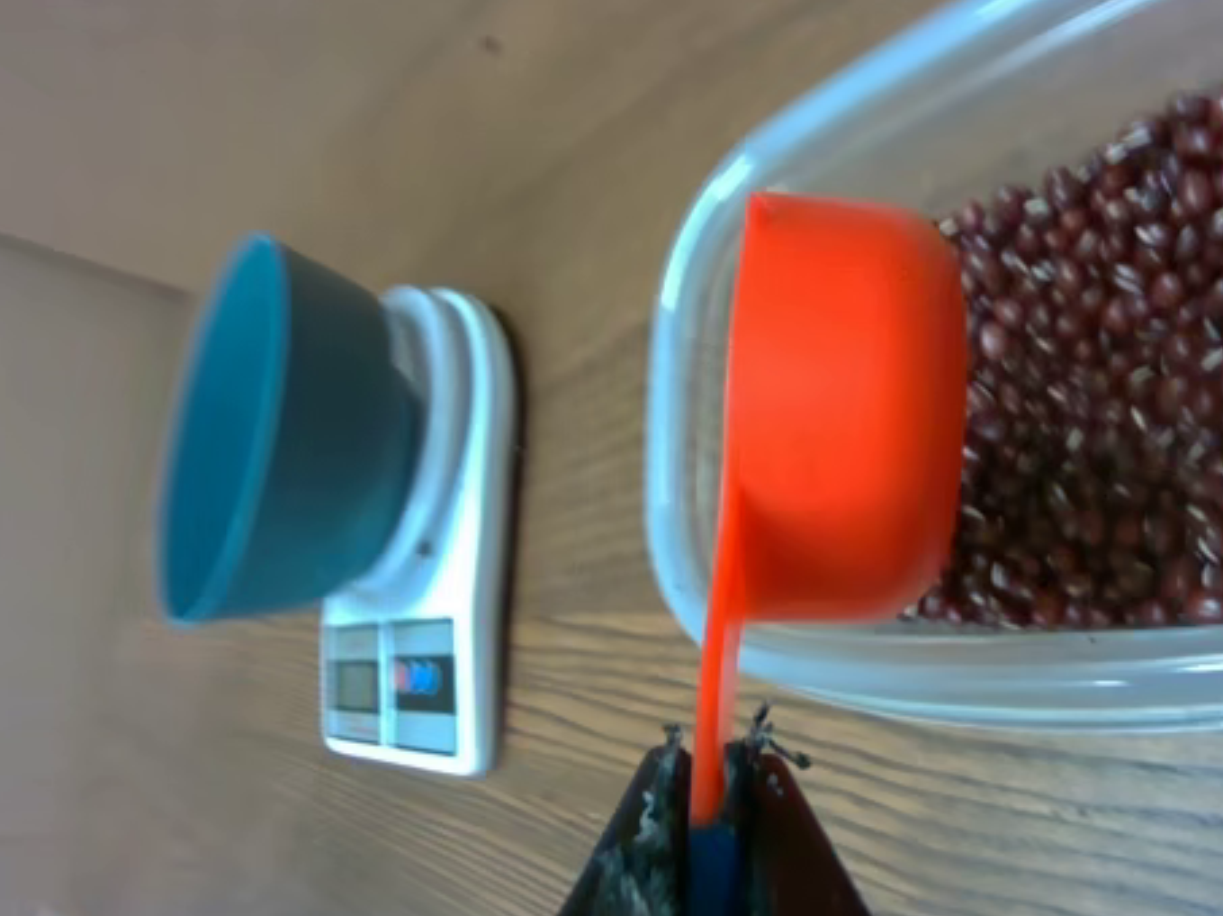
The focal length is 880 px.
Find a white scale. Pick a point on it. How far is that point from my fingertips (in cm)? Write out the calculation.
Where the fingertips would meet: at (736, 796), depth ≈ 9.5 cm
White scale: at (411, 630), depth ≈ 38.2 cm
Forward = object depth - fingertip depth = 38.2 - 9.5 = 28.7 cm
Right of the fingertips ≈ -14.2 cm
Down from the fingertips ≈ 3.3 cm
Total distance = √(forward² + right² + down²) = √(28.7² + (-14.2)² + 3.3²) = 32.2 cm
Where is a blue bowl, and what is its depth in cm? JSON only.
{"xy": [298, 422], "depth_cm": 31.5}
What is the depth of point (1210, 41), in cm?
14.2
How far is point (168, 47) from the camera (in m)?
0.589
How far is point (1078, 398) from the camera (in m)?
0.175
